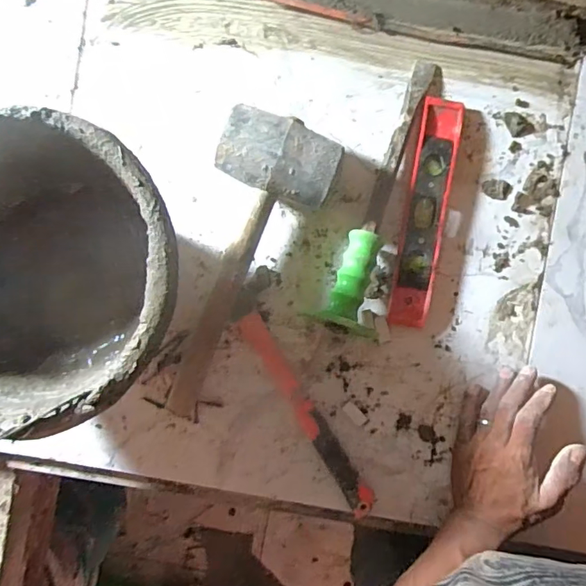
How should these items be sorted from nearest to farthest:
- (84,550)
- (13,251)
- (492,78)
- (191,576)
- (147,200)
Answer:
(147,200) → (13,251) → (492,78) → (84,550) → (191,576)

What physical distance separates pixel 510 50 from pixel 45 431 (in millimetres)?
540

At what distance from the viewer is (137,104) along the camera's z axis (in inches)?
19.40

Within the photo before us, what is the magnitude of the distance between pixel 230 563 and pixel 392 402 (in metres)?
0.98

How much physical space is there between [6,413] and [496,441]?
1.381 feet

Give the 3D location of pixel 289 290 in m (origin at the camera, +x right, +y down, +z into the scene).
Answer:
(-0.004, -0.003, 0.501)

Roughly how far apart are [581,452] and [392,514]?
188 mm

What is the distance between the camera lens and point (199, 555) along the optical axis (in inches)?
48.89

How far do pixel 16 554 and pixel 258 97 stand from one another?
574 millimetres

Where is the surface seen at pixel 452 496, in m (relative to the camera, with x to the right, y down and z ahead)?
(0.162, 0.207, 0.499)

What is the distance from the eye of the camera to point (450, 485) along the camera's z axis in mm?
499

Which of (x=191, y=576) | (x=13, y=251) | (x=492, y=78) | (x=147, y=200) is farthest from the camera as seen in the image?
(x=191, y=576)

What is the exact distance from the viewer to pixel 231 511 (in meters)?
1.22

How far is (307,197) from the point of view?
17.55 inches

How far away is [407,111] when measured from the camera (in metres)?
0.48

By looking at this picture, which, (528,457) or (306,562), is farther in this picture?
(306,562)

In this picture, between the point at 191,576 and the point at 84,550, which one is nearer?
the point at 84,550

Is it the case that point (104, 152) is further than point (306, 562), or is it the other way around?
point (306, 562)

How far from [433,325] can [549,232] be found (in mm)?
151

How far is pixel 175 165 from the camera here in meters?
0.50

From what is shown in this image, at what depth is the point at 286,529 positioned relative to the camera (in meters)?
1.25

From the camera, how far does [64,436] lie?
51.0cm

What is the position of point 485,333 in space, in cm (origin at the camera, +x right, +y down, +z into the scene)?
(19.6, 4.2, 50.1)
